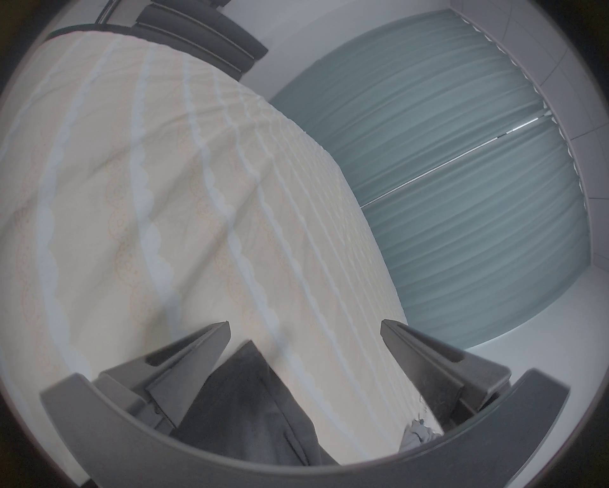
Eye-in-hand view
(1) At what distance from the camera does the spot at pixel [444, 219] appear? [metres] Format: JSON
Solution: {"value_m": 1.043}
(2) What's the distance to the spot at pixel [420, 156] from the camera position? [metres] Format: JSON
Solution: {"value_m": 1.040}
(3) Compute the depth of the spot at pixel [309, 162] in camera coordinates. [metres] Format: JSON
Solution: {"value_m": 0.483}
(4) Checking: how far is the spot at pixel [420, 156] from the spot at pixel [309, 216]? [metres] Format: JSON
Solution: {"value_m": 1.332}
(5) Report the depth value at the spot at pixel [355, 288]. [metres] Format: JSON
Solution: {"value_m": 0.364}
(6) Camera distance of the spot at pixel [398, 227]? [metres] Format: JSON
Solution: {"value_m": 1.230}
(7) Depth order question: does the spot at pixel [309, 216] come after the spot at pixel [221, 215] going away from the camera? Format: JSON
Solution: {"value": true}
